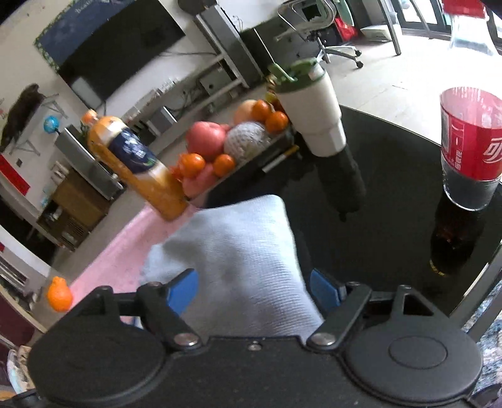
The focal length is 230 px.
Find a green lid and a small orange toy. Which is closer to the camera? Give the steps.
Green lid: pixel (304, 72), depth ≈ 26.7 cm
Small orange toy: pixel (223, 164), depth ≈ 39.0 cm
Compare the depths: 26.7 < 39.0
Answer: green lid
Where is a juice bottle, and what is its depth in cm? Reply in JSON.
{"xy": [112, 142], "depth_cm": 34.6}
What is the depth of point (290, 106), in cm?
30.5
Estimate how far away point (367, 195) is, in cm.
28.2
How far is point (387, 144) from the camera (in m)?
0.313
